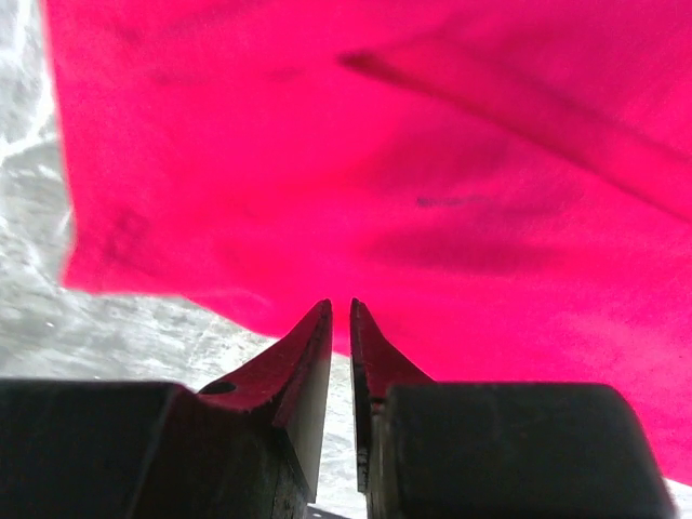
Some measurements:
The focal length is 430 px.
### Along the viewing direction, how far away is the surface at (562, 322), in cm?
It's about 17.3 cm away.

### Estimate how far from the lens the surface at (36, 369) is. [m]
Looks like 0.251 m.

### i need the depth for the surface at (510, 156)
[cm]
Looks like 13.6 cm.

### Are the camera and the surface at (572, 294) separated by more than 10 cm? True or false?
true

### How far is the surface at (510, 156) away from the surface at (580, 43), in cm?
Best guess: 3.5 cm.

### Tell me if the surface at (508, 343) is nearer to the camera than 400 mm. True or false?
true

